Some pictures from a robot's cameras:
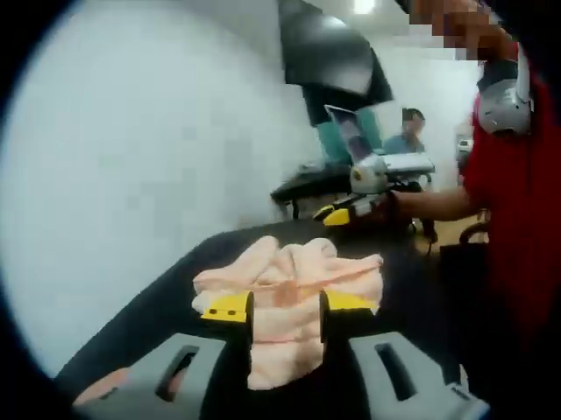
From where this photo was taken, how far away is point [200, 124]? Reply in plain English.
The depth of point [200, 124] is 72.7cm.

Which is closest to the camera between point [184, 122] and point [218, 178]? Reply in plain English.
Of the two, point [184, 122] and point [218, 178], the one nearest the camera is point [184, 122].

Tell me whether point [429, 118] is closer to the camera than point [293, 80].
no

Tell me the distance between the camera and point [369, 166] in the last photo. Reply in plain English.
The estimated depth of point [369, 166] in the last photo from the camera is 36.5cm.

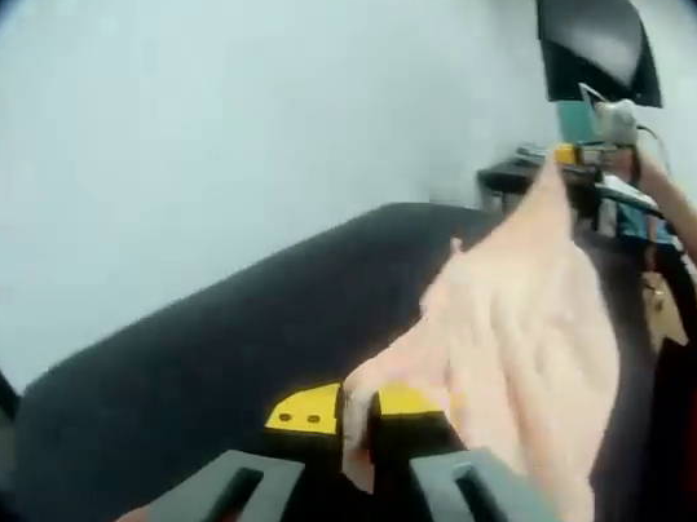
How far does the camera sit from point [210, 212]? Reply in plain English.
Point [210, 212] has a depth from the camera of 48.6cm.

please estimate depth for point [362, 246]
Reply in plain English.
Point [362, 246] is at a depth of 55.1cm.

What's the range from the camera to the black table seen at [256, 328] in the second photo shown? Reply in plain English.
The black table seen at [256, 328] in the second photo shown lies at roughly 34.4cm from the camera.

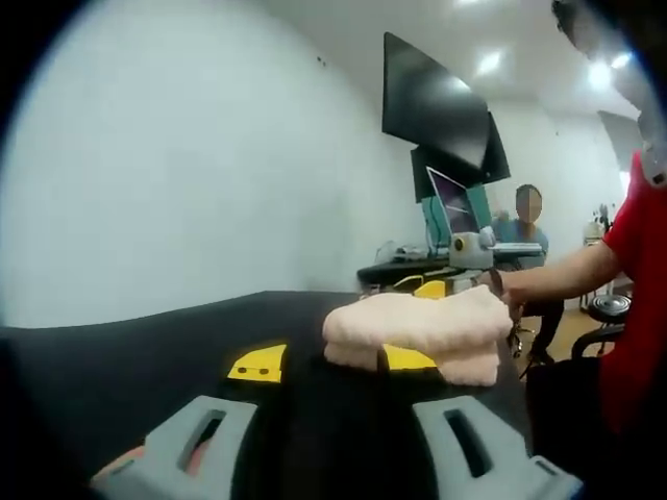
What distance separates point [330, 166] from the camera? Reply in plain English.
The range from the camera to point [330, 166] is 114.4cm.

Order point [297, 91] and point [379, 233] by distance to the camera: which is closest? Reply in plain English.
Between point [297, 91] and point [379, 233], the one that comes first in depth is point [297, 91].

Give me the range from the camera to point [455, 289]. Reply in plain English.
The photo places point [455, 289] at a depth of 28.1cm.

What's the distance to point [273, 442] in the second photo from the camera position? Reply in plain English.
From the lens, point [273, 442] in the second photo is about 6.4cm away.

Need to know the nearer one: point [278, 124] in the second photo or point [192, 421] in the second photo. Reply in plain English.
The nearer to the camera, of point [278, 124] in the second photo and point [192, 421] in the second photo, is point [192, 421] in the second photo.

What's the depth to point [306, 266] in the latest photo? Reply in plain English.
The range from the camera to point [306, 266] in the latest photo is 96.0cm.

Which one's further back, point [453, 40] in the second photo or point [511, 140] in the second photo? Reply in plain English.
Of point [453, 40] in the second photo and point [511, 140] in the second photo, the more distant from the viewpoint is point [511, 140] in the second photo.

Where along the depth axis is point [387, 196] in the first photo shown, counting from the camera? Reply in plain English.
Seen from the camera, point [387, 196] in the first photo shown lies at a depth of 36.6cm.

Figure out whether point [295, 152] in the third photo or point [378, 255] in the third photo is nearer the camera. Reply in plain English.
Comparing how far point [378, 255] in the third photo and point [295, 152] in the third photo are from the camera, the nearer is point [295, 152] in the third photo.

